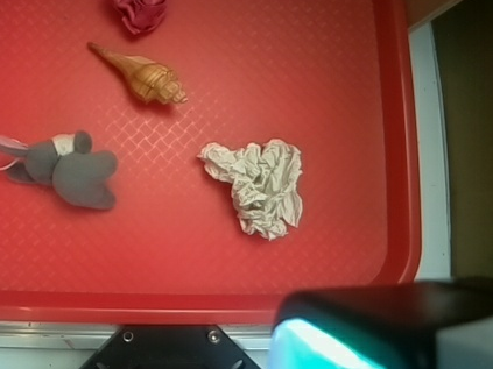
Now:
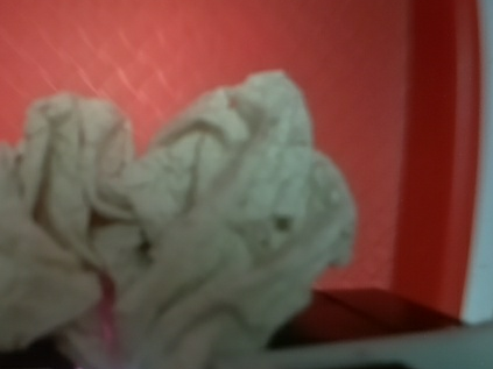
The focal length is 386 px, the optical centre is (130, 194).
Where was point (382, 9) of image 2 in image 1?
[370, 61]
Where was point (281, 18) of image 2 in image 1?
[327, 66]
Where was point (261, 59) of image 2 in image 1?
[320, 83]
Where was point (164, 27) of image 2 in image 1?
[281, 71]
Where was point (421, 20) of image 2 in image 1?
[388, 64]
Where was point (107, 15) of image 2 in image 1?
[259, 67]
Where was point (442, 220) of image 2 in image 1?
[407, 146]
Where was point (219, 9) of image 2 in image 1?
[302, 64]
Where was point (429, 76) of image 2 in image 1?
[394, 87]
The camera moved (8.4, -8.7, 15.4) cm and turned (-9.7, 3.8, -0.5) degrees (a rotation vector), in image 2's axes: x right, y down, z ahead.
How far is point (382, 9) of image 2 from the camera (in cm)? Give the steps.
In image 1: (370, 61)
Lens distortion: too large to triangulate
Depth by eye ≈ 11.9 cm
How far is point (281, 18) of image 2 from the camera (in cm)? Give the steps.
In image 1: (327, 66)
Lens distortion: too large to triangulate
Depth by eye ≈ 11.6 cm
